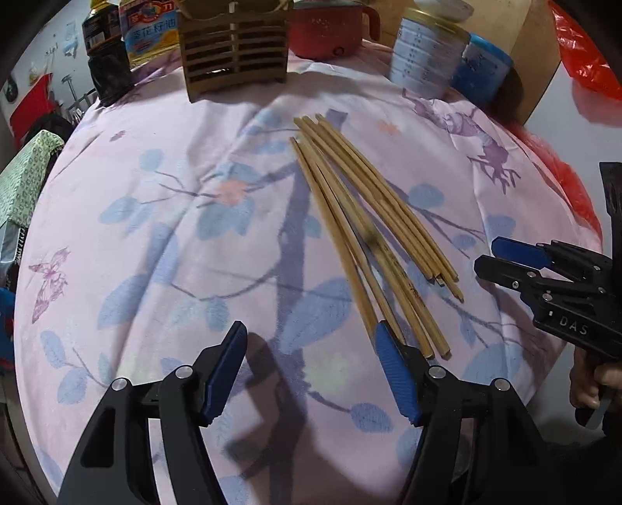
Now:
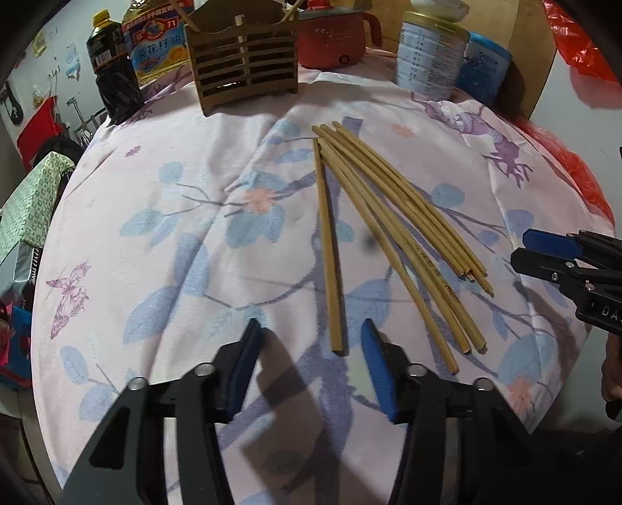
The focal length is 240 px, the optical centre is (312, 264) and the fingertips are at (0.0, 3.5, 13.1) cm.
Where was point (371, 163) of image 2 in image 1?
[349, 159]
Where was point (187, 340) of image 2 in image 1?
[153, 327]
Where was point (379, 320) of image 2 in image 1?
[339, 319]
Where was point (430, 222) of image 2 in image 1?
[402, 223]
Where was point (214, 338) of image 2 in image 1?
[177, 326]
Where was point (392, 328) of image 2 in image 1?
[352, 328]
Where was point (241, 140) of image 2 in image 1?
[222, 129]
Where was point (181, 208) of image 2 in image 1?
[157, 197]
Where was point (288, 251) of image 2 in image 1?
[255, 245]
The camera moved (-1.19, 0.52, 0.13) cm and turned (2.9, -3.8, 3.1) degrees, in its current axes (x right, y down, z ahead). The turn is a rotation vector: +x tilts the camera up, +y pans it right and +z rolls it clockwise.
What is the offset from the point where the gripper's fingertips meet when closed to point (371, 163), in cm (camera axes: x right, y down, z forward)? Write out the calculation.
Same point in image 1: (349, 159)
Lens distortion: too large to triangulate
Estimated depth: about 19.6 cm
Right of the camera: about 5.3 cm
Down from the camera: about -9.0 cm
Offset = (right, down, depth) - fingertips = (5.3, -9.0, 19.6) - (0.0, 3.5, 13.1) = (5.3, -12.5, 6.5) cm
If I closed now, would that point be between the fingertips? no
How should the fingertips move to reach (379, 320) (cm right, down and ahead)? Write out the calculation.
Same point in image 1: (339, 319)
Lens distortion: too large to triangulate
Estimated depth: about 13.1 cm
Right of the camera: about 3.8 cm
Down from the camera: about 3.2 cm
Offset = (right, down, depth) - fingertips = (3.8, 3.2, 13.1) - (0.0, 3.5, 13.1) = (3.8, -0.3, 0.0) cm
If I closed now, would that point be between the fingertips? maybe
